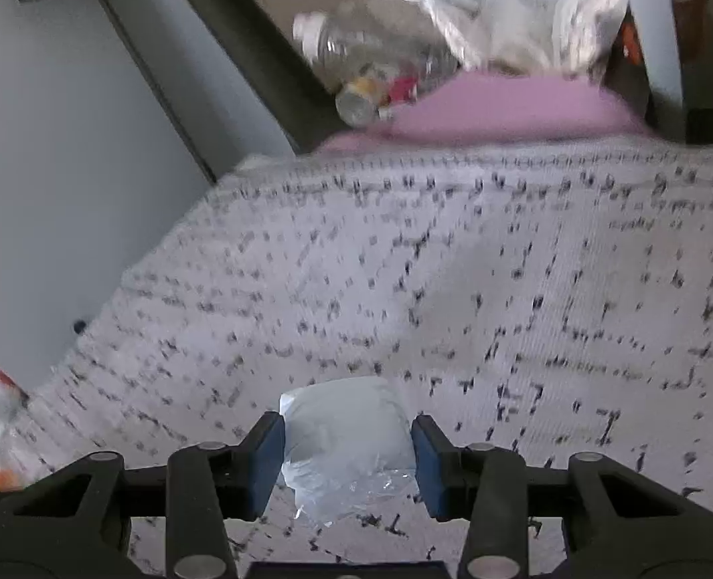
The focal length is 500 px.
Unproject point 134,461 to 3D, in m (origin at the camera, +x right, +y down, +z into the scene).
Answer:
(-0.158, 0.122, 0.318)

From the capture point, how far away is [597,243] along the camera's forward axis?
0.907 ft

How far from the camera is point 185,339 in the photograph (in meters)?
0.394

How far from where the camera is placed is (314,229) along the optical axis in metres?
0.418

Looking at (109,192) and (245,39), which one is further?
(109,192)

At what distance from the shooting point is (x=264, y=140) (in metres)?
1.337

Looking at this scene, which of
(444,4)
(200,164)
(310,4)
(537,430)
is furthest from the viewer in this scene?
(200,164)

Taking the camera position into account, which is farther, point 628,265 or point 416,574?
point 628,265

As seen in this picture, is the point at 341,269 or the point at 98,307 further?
the point at 98,307

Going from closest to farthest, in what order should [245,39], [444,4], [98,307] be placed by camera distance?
[444,4] < [245,39] < [98,307]

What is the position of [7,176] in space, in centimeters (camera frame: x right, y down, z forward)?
(-92.9, -30.9, 107.6)

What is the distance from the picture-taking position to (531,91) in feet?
1.450

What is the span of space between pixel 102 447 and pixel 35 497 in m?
0.323

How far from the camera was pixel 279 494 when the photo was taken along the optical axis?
0.836 ft

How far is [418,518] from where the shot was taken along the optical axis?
0.210 metres

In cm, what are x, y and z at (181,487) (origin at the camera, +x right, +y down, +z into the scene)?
(-3.0, 3.3, 7.7)

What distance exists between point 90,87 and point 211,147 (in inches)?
17.11

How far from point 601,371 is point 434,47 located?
0.509 meters

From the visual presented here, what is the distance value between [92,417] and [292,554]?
0.248 meters

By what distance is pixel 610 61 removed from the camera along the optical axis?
494mm

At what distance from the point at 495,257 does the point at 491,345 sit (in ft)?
0.240

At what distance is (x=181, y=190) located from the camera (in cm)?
153.7

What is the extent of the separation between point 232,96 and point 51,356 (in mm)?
897
